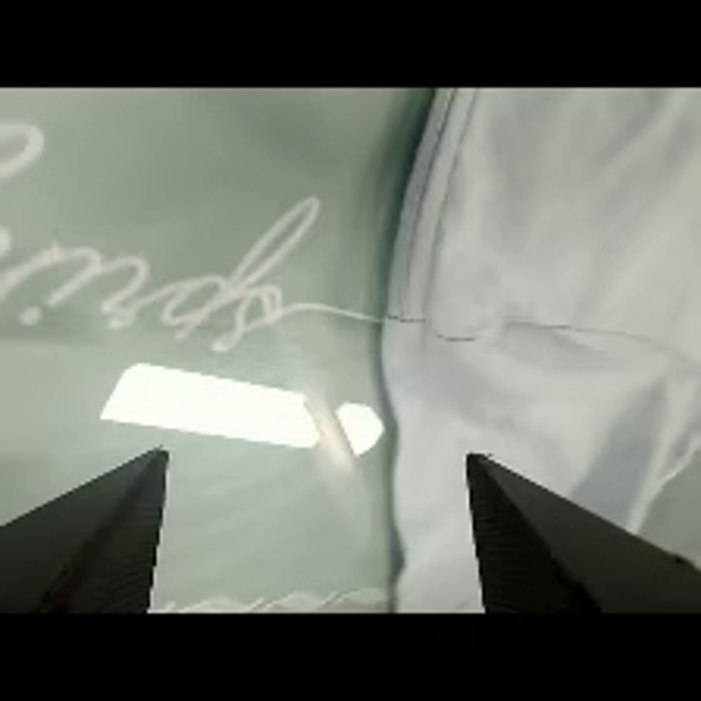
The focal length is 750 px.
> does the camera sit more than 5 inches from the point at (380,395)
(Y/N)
Y.
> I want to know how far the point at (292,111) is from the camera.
About 6.9 inches.
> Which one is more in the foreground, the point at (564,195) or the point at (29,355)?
That's the point at (29,355).
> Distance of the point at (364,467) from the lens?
Roughly 10.5 inches.
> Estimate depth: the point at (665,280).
The depth is 11.1 inches.
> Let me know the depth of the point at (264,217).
Its depth is about 7.4 inches.
